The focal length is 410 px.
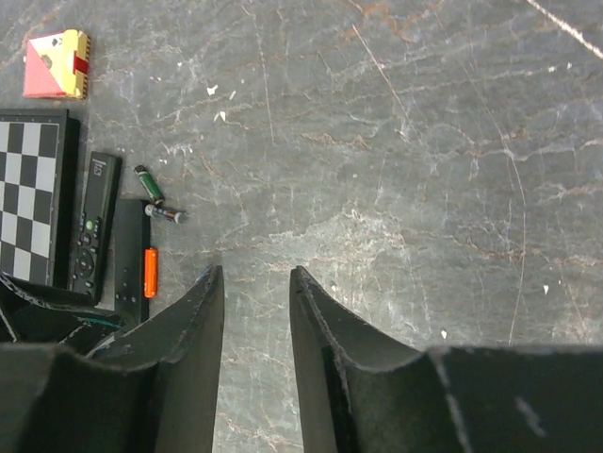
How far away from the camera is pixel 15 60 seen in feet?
1.559

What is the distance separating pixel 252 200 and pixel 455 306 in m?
0.155

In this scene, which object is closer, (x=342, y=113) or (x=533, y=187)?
(x=533, y=187)

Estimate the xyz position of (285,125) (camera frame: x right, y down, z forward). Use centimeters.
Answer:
(-1.2, -7.3, 29.3)

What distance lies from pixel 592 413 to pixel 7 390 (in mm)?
46

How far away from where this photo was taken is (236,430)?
317 mm

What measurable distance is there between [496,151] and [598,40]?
0.065 meters

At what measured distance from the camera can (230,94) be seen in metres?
0.316

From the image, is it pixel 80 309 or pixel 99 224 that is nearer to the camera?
pixel 80 309

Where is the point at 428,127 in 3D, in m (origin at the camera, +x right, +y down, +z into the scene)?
(0.074, -0.058, 0.248)

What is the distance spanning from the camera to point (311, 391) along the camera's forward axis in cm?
8.2

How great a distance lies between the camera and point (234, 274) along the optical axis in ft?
1.037

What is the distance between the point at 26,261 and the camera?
0.429m

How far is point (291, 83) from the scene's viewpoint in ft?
0.952

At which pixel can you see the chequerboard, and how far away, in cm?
(5, 189), 45.0 cm

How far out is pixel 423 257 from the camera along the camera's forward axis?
25.0cm

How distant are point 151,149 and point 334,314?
31.2 centimetres

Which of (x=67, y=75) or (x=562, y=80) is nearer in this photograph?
(x=562, y=80)
